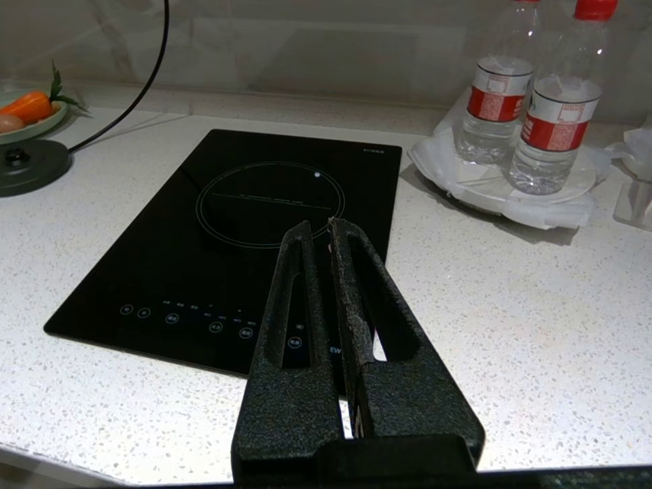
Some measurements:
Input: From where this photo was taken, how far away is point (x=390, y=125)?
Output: Roughly 70.7 centimeters.
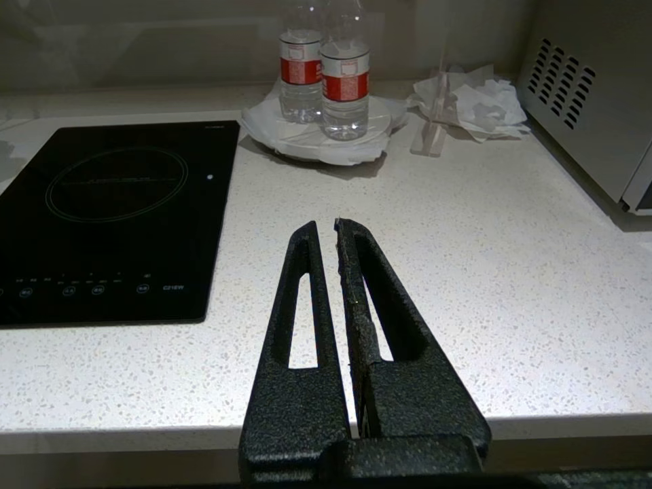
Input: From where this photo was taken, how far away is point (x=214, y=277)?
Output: Roughly 46.2 centimeters.
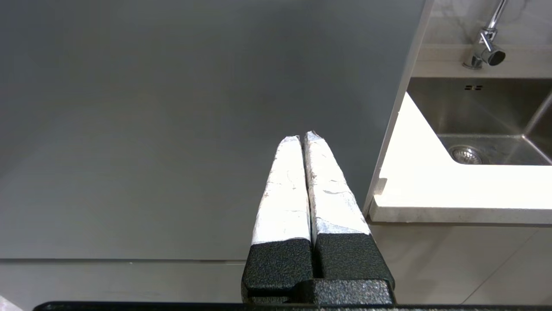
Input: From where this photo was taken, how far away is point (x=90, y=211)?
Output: Roughly 34.3 centimeters.
